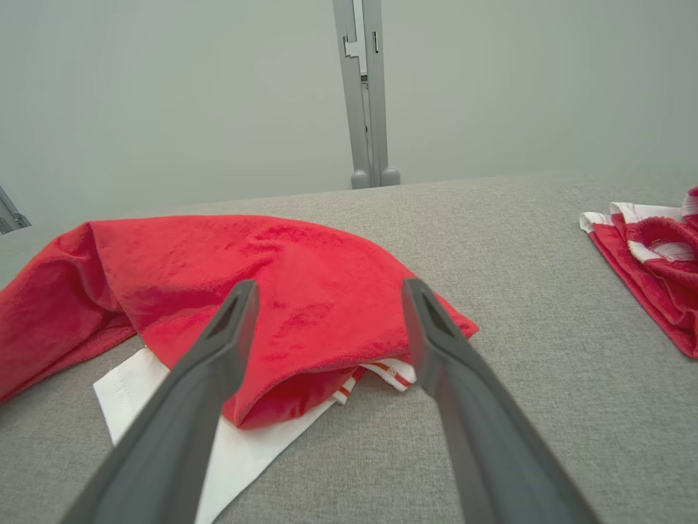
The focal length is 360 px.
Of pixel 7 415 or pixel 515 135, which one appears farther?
pixel 515 135

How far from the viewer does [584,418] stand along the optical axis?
0.200 meters

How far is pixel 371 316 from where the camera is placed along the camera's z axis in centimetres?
20.5

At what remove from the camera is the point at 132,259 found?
0.234 meters

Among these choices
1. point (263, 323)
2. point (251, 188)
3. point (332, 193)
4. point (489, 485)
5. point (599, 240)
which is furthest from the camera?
point (251, 188)

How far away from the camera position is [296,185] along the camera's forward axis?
84.3 centimetres

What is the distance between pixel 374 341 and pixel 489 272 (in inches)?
5.75

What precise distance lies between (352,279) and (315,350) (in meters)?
0.062

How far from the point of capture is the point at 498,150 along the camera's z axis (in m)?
0.768

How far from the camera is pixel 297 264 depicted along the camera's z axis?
0.761ft

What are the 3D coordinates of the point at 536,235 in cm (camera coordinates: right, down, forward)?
(16.3, -2.3, 32.8)

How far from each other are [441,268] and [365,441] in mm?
154

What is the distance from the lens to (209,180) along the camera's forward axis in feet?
2.780

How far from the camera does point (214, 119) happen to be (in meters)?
0.761

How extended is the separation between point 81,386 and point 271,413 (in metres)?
0.159

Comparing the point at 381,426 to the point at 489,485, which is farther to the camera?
the point at 381,426

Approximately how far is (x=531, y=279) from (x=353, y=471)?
0.629 ft

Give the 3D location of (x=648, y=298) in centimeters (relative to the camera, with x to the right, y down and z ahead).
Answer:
(20.0, 2.5, 25.3)

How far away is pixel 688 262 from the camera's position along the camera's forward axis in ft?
0.875

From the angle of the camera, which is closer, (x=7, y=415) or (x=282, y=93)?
(x=7, y=415)

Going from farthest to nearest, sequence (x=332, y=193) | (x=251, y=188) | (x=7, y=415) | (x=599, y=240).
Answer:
1. (x=251, y=188)
2. (x=332, y=193)
3. (x=599, y=240)
4. (x=7, y=415)

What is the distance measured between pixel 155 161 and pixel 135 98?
0.471 ft

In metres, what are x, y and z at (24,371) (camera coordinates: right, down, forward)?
(-0.229, 0.078, 0.228)
